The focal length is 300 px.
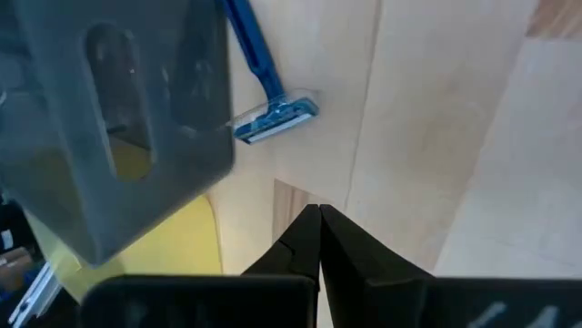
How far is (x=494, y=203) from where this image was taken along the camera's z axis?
107mm

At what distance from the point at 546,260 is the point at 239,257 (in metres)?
0.173

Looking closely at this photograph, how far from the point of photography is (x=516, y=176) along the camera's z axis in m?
0.100

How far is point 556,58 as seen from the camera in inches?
3.35

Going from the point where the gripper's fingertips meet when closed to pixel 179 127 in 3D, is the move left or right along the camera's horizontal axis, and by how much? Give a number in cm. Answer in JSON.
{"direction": "left", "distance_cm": 6.3}

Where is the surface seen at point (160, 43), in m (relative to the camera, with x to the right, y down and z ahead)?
(-0.054, -0.050, 0.119)

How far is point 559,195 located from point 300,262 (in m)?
0.092

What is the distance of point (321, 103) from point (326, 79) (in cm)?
1.1

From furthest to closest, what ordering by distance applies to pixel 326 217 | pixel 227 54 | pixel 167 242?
1. pixel 167 242
2. pixel 227 54
3. pixel 326 217

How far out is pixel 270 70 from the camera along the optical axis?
0.140 metres

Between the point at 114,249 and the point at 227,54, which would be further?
the point at 227,54

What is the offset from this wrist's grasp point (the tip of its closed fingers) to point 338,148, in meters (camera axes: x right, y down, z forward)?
(0.011, -0.027, 0.028)

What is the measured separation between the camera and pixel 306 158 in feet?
0.491

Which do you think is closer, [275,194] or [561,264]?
[561,264]

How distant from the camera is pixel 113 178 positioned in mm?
115

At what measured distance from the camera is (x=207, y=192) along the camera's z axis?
0.210m

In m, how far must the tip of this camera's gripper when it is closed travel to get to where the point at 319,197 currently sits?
0.044

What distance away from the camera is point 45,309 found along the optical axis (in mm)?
308

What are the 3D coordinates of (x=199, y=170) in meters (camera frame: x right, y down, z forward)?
(-0.048, 0.003, 0.155)

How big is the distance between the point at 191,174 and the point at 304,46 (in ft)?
0.272

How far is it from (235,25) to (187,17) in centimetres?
2.2

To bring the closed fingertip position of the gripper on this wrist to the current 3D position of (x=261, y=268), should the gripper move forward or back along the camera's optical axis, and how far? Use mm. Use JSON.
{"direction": "back", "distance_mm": 47}

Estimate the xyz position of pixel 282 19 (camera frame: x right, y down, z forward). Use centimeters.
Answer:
(-0.4, -6.5, 13.2)

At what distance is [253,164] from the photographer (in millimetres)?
174

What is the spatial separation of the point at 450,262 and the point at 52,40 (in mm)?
162

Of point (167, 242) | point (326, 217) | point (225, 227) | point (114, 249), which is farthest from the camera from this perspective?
point (225, 227)

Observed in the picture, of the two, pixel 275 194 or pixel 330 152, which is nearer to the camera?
pixel 330 152
